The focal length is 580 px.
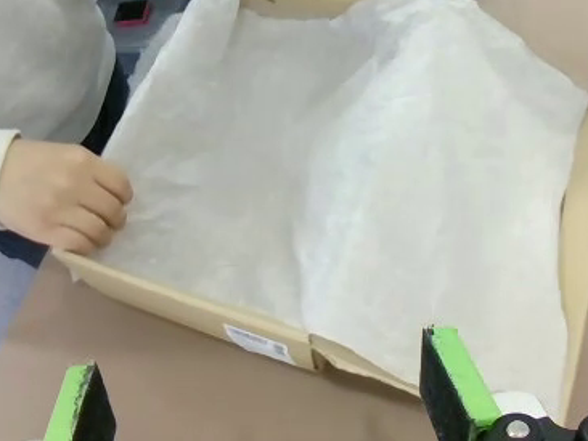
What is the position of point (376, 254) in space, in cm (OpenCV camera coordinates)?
(5.9, 2.4, 41.2)

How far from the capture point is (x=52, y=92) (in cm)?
59.4

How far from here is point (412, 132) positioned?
45.0 cm

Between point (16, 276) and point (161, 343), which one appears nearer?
point (161, 343)

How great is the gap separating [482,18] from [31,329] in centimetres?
52.3

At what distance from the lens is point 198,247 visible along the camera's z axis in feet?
1.790

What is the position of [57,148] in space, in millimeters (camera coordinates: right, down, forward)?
(-183, -54, 423)

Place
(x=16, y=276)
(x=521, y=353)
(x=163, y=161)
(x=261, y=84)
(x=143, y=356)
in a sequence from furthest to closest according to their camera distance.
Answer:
(x=16, y=276) → (x=261, y=84) → (x=163, y=161) → (x=143, y=356) → (x=521, y=353)

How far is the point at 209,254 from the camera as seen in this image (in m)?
0.542

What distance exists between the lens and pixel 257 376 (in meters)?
0.492

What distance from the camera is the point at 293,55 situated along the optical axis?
619 mm

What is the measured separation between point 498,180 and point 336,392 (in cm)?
22.8

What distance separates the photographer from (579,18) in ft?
2.042

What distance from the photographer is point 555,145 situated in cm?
53.0

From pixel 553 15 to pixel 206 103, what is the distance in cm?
42.6

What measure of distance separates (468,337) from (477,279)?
0.157 ft

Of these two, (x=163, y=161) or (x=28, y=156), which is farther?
(x=163, y=161)

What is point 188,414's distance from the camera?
1.585 ft

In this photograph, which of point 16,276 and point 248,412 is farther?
point 16,276

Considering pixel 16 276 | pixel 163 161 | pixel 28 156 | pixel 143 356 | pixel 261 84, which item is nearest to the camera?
pixel 28 156

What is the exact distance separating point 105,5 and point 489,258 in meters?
1.260

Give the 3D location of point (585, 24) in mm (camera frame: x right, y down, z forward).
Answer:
(356, -227, 617)

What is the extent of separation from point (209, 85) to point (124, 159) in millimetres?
136
